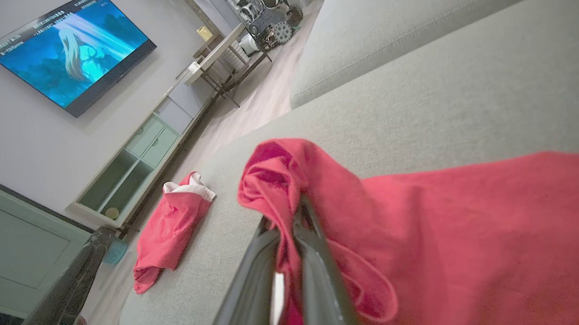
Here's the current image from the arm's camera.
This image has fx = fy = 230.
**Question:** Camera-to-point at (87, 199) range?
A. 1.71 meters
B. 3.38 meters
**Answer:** A

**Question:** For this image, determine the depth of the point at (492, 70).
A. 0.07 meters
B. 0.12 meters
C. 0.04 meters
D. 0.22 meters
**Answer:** D

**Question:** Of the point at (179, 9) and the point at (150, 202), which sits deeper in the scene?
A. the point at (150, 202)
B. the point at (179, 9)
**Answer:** B

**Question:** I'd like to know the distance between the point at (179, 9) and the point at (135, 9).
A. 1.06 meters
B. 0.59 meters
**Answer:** B

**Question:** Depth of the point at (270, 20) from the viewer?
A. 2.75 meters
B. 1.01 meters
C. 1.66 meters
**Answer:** A

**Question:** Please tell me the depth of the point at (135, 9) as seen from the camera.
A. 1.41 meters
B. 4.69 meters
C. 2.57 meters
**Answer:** C

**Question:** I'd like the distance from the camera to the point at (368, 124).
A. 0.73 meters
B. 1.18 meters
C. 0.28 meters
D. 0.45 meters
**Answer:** C

